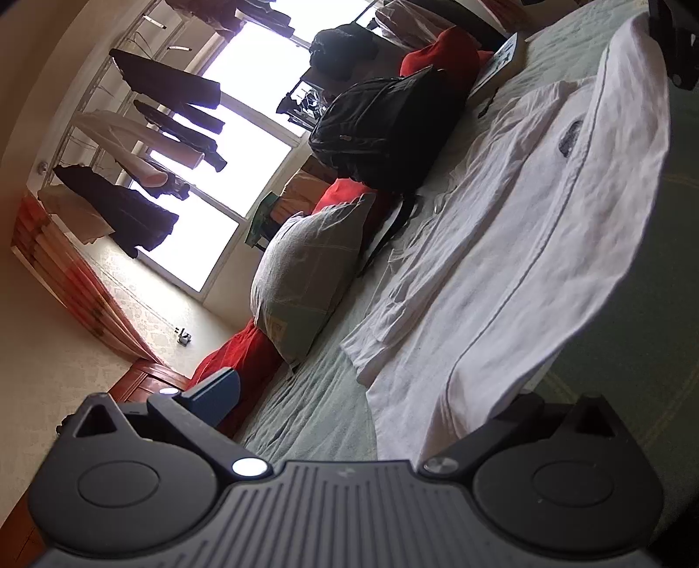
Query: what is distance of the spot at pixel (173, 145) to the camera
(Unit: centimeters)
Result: 165.8 centimeters
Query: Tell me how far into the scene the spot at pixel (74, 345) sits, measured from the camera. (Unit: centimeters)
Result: 125.2 centimeters
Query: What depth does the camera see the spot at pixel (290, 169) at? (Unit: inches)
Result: 97.1 inches
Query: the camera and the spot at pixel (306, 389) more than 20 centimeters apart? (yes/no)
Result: yes
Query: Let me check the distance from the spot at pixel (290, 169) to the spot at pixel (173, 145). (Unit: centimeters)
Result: 102.2 centimeters
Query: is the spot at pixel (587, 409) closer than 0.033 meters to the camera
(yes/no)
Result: no
